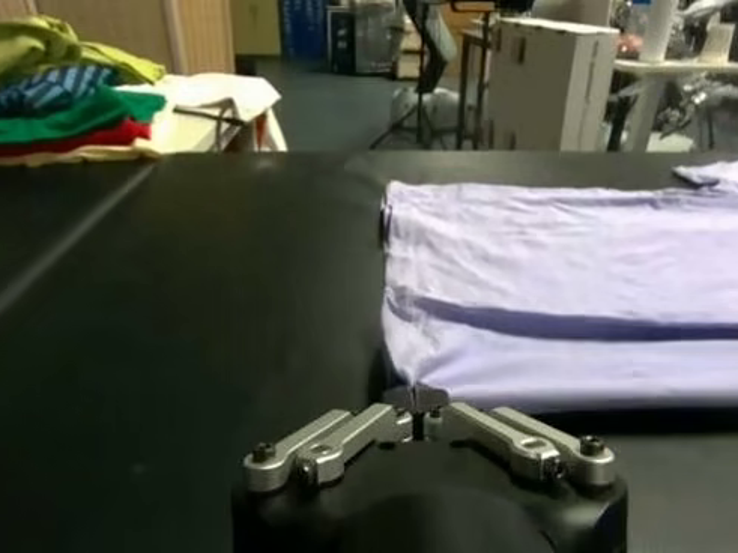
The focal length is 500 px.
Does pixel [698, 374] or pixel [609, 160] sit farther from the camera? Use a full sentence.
Between pixel [698, 374] and pixel [609, 160], the one lying at greater depth is pixel [609, 160].
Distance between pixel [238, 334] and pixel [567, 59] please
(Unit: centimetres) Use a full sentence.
The estimated distance from pixel [567, 59] to pixel [238, 334] is 122.6 cm.
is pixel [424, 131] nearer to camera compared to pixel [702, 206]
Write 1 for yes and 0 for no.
0
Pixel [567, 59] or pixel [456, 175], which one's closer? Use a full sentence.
Between pixel [456, 175] and pixel [567, 59], the one closer to the camera is pixel [456, 175].
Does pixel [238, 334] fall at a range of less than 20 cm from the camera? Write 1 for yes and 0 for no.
0
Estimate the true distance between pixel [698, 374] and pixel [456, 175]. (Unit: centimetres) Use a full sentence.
Going straight from pixel [698, 374] to pixel [456, 175] covers 33.7 cm.
